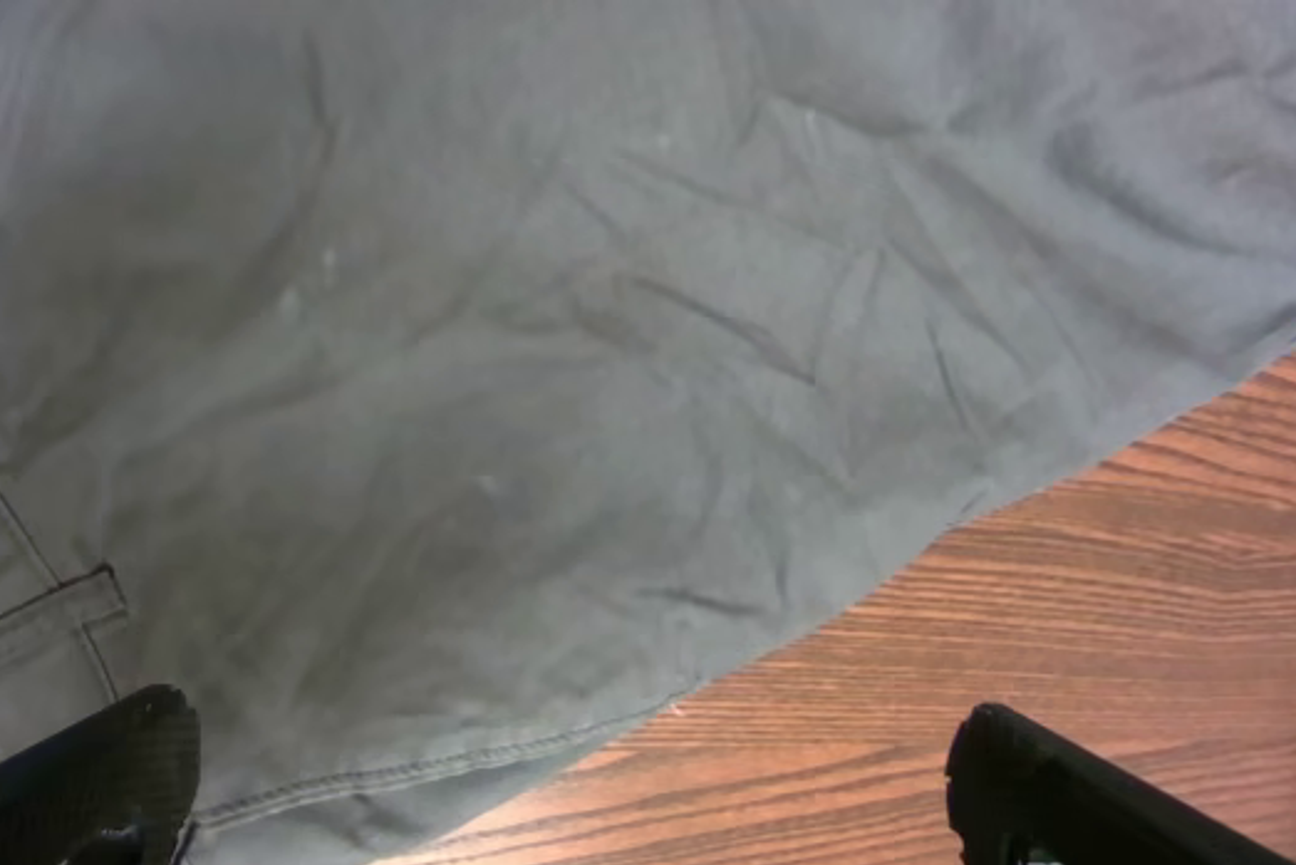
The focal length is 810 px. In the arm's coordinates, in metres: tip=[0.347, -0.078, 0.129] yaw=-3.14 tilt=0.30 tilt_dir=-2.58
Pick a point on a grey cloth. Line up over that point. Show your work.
Grey cloth: pixel (415, 355)
Where the gripper would land: (452, 425)
Offset right in the image ≈ -0.009 m
Offset up in the image ≈ 0.020 m
Image right, in the arm's axes = (cos(yaw), sin(yaw)) = (cos(-3.14), sin(-3.14)) = (-1.000, -0.002)
Image up, in the arm's axes = (-sin(yaw), cos(yaw)) = (0.002, -1.000)
Move = offset right * image right + offset up * image up = -0.009 * (-1.000, -0.002) + 0.020 * (0.002, -1.000) = (0.009, -0.020) m
Target = tip + move = (0.347, -0.078) + (0.009, -0.020) = (0.356, -0.098) m
Distance to move = sqrt(0.009^2 + (-0.020)^2) = 0.022 m
Lined up before the move (within 0.02 m)? 0.022 >= 0.02, so no
